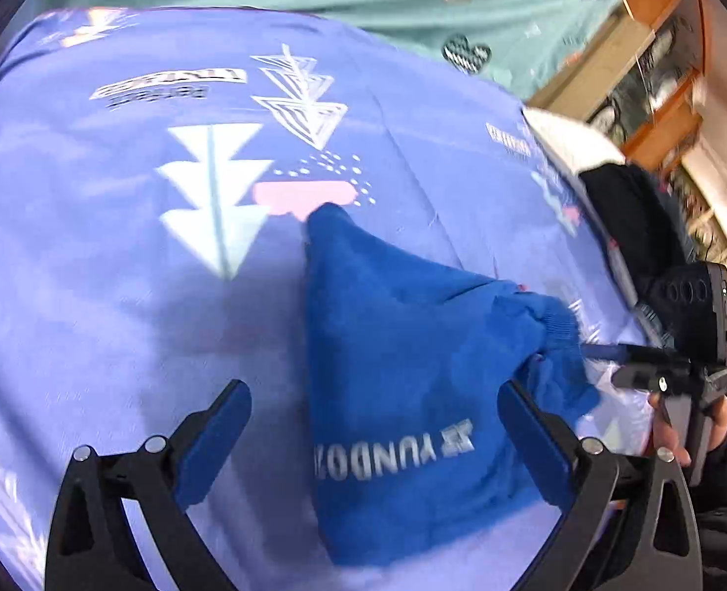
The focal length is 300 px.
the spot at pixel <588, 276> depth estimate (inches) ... 17
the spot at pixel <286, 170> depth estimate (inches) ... 9
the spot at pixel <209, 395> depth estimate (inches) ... 6
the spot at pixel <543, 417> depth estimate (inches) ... 3
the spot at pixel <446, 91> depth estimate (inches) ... 17
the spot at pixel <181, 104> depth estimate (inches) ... 8
